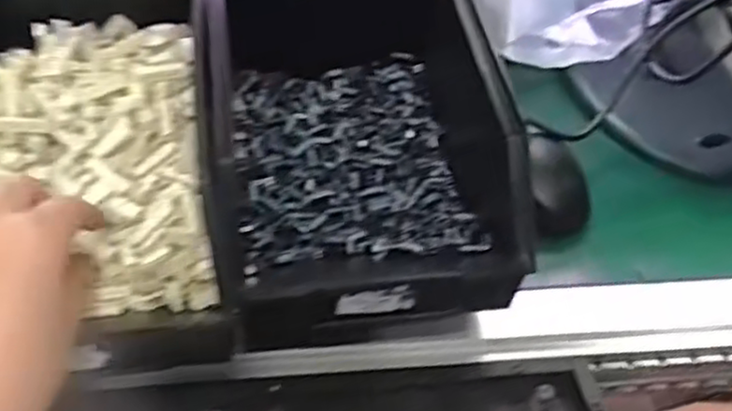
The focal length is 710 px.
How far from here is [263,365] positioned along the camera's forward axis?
380 mm

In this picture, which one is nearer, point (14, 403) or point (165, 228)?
point (14, 403)

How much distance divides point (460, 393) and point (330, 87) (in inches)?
9.23

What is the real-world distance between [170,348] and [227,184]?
3.24 inches

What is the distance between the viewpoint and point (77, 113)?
0.39 meters

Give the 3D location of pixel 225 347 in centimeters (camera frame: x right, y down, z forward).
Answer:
(-6.7, 6.7, 33.3)

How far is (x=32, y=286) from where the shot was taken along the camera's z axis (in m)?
0.26

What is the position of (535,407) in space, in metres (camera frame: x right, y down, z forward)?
(0.088, 0.104, 0.370)

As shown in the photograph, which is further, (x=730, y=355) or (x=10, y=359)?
(x=730, y=355)

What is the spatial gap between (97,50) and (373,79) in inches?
7.43

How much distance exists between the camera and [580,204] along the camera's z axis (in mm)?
459

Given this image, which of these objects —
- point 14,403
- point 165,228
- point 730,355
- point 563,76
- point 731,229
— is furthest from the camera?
point 563,76

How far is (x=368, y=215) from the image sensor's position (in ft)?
1.44

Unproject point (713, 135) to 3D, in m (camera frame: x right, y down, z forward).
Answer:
(0.246, -0.050, 0.515)

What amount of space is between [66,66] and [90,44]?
2.0 centimetres

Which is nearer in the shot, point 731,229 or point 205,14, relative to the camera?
point 205,14

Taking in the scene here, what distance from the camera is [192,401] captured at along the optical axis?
0.37 meters

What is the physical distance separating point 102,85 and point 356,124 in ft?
0.55

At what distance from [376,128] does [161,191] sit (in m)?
0.16

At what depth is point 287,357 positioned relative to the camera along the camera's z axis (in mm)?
386

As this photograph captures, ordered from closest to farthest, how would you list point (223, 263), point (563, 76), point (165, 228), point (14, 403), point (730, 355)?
point (14, 403) < point (223, 263) < point (165, 228) < point (730, 355) < point (563, 76)

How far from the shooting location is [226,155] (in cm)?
33.2

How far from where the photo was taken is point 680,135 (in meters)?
0.51
